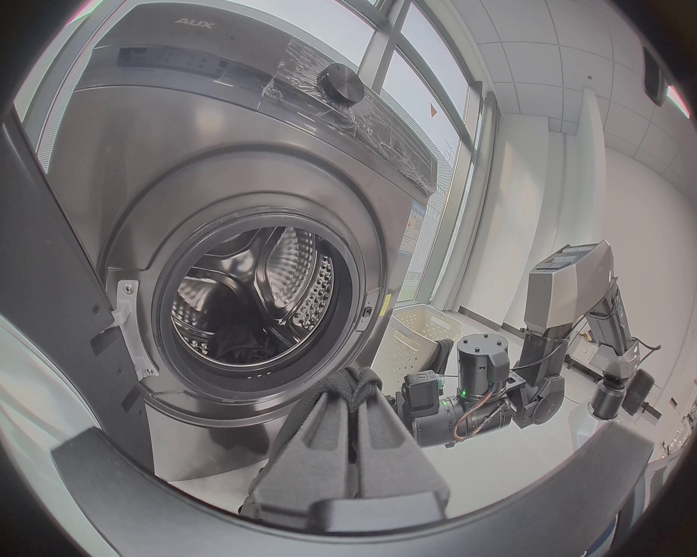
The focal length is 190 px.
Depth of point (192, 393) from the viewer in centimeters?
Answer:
20.2 cm
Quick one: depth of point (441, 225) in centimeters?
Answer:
189.4 cm
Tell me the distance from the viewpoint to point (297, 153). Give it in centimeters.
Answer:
18.5 cm
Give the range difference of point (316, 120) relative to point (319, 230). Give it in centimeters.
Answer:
-7.1 cm
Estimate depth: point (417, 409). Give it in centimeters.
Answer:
17.5 cm
